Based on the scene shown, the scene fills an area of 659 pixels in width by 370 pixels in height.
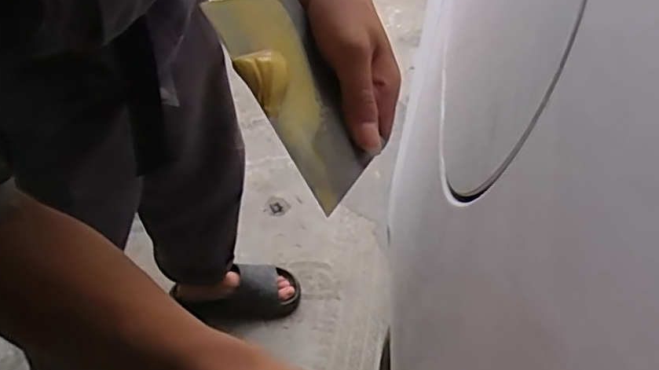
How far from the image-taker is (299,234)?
146.1 cm

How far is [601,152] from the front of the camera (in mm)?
175

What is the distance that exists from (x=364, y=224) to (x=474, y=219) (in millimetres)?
1206

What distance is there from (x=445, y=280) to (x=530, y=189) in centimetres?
8.5

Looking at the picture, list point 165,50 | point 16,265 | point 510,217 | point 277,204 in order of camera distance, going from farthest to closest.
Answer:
point 277,204
point 165,50
point 16,265
point 510,217

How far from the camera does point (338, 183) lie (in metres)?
0.32

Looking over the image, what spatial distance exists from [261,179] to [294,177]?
9.7 cm

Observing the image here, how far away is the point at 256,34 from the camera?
328 mm

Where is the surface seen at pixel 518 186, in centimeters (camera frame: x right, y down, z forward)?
(7.6, 0.1, 22.8)

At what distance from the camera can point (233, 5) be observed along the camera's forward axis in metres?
0.33

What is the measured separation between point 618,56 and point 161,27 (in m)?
0.42

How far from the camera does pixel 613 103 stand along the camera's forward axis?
175 mm

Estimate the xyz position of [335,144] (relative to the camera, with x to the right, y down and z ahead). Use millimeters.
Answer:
(4, -23, 334)

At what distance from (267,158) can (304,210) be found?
23.4 centimetres

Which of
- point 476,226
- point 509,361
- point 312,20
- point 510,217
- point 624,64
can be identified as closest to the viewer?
point 624,64

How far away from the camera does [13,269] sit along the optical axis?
31.8cm

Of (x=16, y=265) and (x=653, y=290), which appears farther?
(x=16, y=265)

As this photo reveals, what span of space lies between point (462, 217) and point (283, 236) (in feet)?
3.90

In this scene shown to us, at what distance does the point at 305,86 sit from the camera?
335 millimetres

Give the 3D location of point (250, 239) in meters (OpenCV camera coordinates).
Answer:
(-0.198, 0.137, 1.454)

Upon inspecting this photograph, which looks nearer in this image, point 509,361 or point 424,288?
point 509,361

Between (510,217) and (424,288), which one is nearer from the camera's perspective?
(510,217)

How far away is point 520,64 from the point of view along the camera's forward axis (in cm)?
25.9
